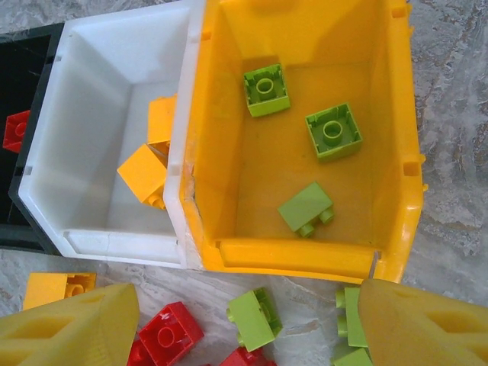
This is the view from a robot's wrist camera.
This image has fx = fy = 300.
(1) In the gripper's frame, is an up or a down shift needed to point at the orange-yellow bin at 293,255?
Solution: Down.
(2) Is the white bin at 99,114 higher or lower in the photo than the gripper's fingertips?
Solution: Higher.
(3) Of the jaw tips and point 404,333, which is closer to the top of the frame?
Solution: The jaw tips.
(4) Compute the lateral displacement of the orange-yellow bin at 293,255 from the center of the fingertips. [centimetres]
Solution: 2.8 centimetres to the right.
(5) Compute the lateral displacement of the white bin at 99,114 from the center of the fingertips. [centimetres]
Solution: 12.6 centimetres to the left.
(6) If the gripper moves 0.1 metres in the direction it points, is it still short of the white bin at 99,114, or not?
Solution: Yes.
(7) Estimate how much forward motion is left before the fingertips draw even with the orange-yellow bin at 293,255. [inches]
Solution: 2.8 inches.
